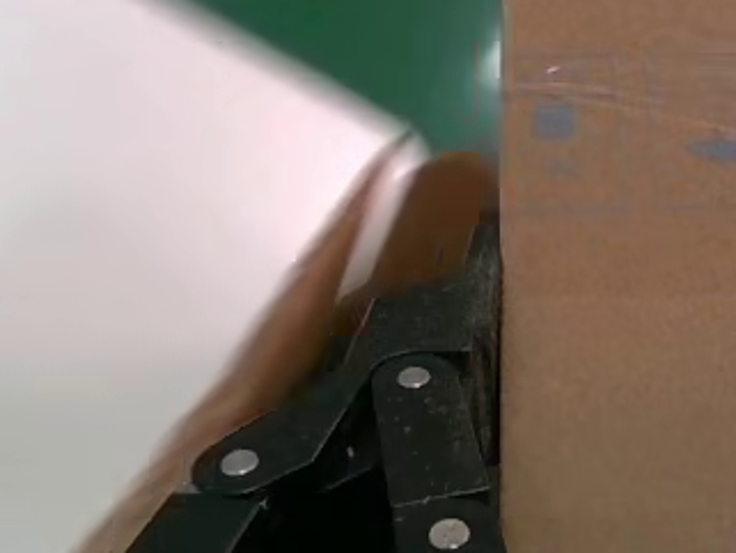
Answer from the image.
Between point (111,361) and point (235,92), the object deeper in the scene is point (235,92).
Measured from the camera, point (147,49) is 76.3 cm away.
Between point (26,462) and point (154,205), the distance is 17.9 cm.
